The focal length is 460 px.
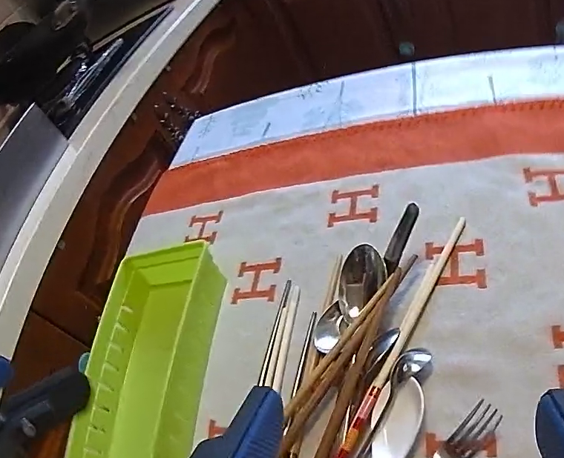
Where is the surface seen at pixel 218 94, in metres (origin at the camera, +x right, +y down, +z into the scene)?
(-0.140, -0.273, 0.908)

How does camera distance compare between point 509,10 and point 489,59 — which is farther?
point 509,10

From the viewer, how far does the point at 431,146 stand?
410 mm

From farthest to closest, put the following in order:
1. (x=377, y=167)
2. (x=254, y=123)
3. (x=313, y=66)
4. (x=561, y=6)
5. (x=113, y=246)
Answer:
(x=313, y=66) > (x=561, y=6) > (x=113, y=246) > (x=254, y=123) > (x=377, y=167)

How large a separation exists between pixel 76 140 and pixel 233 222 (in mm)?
331

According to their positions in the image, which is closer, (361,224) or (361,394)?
(361,394)

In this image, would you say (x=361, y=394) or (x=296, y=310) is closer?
(x=361, y=394)

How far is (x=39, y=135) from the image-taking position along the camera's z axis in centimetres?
58.6

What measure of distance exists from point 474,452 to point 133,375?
1.049 ft

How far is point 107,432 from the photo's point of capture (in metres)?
0.383

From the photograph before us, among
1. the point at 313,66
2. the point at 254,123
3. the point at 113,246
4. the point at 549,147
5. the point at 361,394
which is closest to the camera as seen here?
the point at 361,394

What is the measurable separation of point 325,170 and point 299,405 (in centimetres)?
23.8

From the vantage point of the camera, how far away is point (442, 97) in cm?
45.6

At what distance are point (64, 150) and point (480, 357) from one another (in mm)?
619

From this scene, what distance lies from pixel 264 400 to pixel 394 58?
104.6 centimetres

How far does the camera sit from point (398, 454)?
25.5 cm

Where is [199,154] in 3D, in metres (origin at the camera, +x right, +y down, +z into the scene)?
(-0.115, -0.101, 0.610)

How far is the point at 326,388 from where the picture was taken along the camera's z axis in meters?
0.303

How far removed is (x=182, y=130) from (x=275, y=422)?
2.451ft

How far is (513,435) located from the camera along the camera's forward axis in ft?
0.750

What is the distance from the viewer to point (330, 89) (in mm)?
560

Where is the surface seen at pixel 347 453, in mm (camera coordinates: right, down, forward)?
(37, 143, 266)

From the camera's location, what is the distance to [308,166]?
1.556ft
